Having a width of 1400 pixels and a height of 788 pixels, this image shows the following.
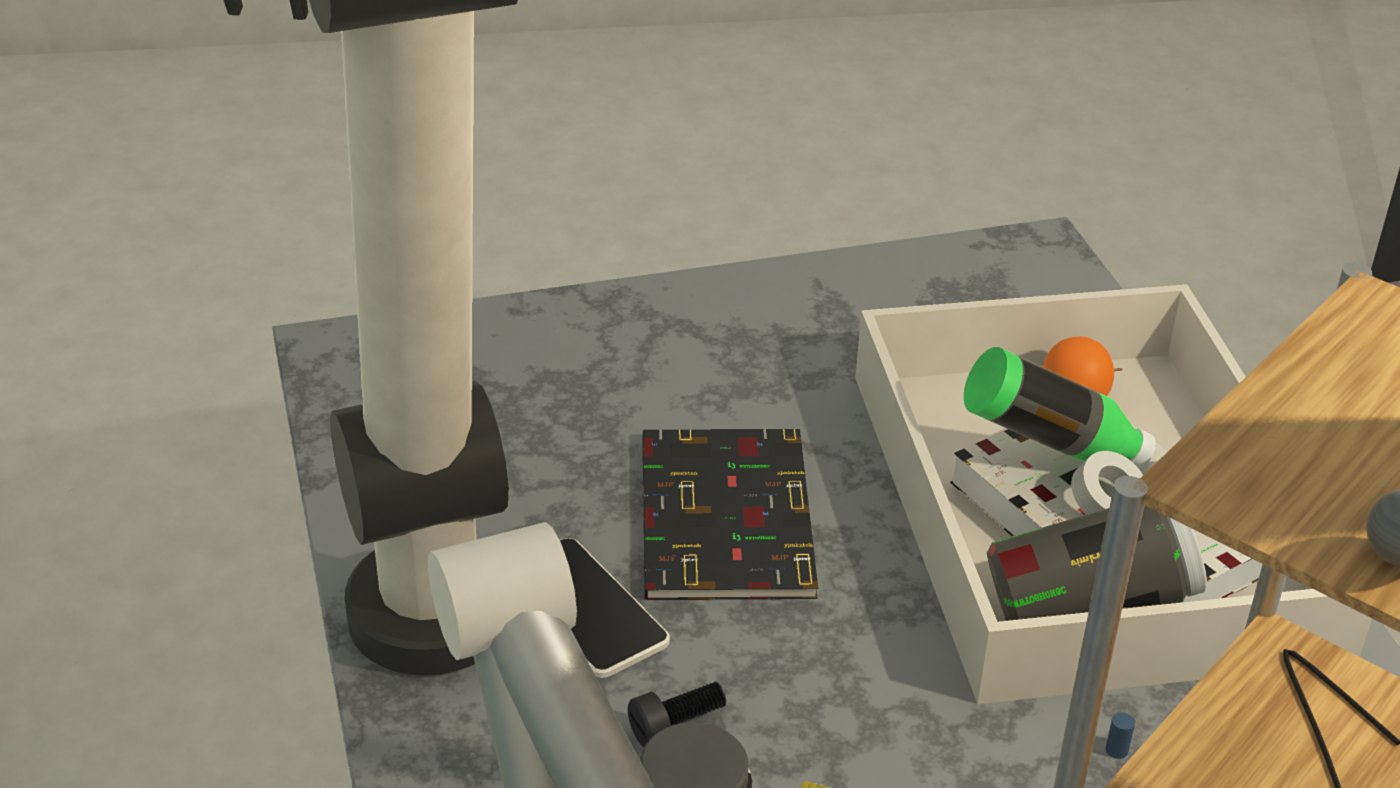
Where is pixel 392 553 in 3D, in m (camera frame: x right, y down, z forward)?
(-0.223, 0.116, 1.415)

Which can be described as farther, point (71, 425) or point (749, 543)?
point (71, 425)

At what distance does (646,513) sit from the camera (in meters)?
1.58

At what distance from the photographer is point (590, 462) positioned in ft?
5.42

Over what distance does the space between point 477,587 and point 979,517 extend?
664 millimetres

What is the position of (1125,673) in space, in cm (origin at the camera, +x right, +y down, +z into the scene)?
(31.6, 20.8, 144.7)

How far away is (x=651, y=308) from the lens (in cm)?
183.0

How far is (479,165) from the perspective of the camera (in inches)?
138.59

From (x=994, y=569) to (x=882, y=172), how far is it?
7.080 ft

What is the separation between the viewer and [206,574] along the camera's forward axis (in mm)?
2663

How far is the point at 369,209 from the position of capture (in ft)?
3.86

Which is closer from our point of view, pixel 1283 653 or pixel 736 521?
pixel 1283 653

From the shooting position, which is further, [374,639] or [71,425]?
[71,425]

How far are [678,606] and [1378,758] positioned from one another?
0.59 m

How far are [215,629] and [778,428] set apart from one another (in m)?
1.17

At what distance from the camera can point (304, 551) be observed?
2.70 metres

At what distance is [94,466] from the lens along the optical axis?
2837 millimetres
